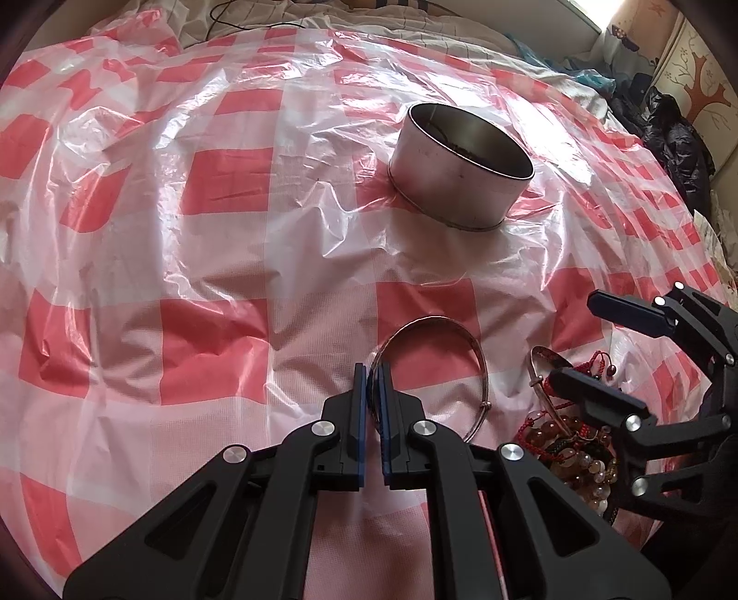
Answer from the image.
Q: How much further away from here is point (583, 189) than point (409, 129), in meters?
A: 0.089 meters
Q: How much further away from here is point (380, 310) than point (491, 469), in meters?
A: 0.073 meters
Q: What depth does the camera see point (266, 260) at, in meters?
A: 0.138 meters
